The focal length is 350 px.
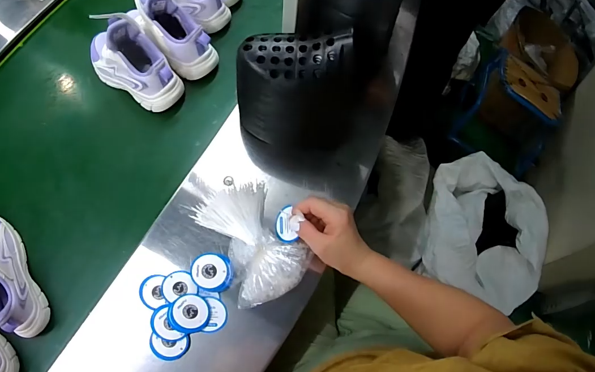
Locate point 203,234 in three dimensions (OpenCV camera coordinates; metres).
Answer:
(-0.124, 0.067, 0.458)

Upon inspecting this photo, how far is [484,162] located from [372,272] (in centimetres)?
88.8

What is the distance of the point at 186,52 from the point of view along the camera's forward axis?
0.518 metres

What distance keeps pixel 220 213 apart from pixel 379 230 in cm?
69.5

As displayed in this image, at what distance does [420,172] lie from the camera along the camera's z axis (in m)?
1.081

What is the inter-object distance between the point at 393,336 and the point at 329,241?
0.214 metres

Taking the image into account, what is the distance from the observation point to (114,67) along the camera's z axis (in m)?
0.499

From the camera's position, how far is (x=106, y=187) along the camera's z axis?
18.64 inches

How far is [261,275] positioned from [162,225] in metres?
0.155

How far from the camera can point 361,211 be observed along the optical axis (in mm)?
1084

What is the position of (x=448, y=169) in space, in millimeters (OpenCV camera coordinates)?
(529, -37, 1124)

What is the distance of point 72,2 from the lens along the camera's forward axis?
0.615 metres

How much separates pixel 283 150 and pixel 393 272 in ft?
0.772

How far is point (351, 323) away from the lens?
57.3cm

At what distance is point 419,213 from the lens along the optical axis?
114.1 cm

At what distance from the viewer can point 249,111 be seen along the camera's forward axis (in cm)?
48.0

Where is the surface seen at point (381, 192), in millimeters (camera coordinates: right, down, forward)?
(260, 26, 1057)
